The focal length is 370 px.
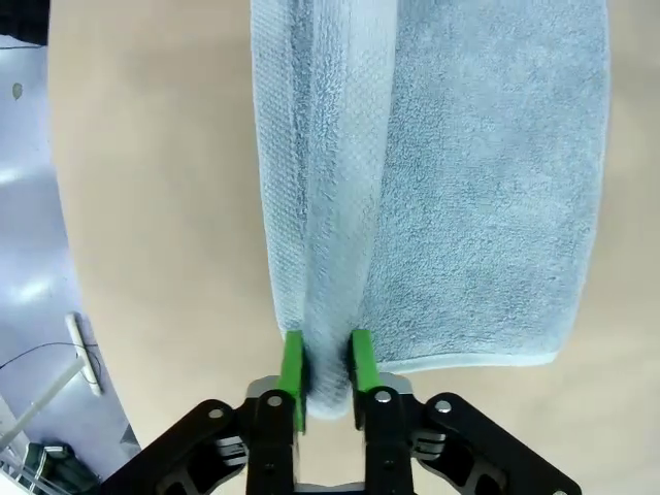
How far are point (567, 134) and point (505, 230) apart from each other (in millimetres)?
56

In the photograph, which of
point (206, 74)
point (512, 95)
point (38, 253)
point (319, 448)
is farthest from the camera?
point (38, 253)

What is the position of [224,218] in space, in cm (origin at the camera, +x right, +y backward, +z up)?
(-5.5, -19.2, 1.9)

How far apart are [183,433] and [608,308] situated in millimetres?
222

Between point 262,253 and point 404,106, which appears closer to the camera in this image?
point 404,106

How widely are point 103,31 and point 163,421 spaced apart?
0.954 feet

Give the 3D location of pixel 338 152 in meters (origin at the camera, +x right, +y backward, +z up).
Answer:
(0.004, -0.141, 0.039)

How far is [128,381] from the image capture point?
10.25 inches

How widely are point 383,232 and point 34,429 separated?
3463mm

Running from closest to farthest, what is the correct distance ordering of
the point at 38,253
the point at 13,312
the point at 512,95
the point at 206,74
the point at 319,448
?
the point at 512,95 → the point at 206,74 → the point at 319,448 → the point at 38,253 → the point at 13,312

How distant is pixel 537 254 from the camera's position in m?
0.163

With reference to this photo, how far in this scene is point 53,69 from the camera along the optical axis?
0.173 metres

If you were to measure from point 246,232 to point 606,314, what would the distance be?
0.213 meters

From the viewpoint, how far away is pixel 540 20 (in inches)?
4.95

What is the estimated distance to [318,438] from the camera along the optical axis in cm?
24.2

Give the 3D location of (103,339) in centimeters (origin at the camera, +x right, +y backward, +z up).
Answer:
(-17.4, -24.8, -6.6)

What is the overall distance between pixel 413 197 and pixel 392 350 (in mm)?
77

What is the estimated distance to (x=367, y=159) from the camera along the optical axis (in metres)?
0.143

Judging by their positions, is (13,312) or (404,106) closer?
(404,106)

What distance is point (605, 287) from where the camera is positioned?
0.171m

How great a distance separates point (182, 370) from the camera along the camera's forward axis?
24.2cm

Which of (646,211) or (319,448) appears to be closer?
(646,211)

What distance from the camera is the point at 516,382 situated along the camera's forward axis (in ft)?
0.665
